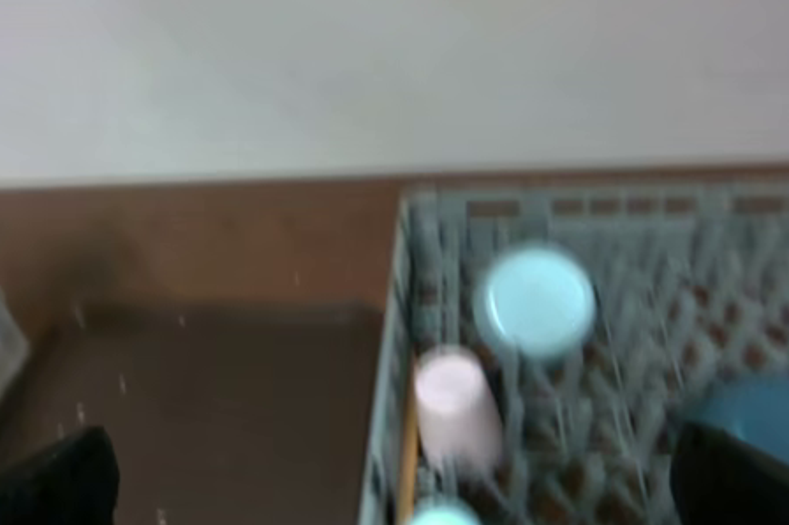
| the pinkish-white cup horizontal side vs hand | Right. |
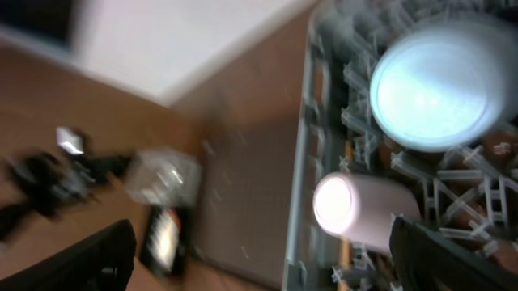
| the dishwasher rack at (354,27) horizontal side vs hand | Right. |
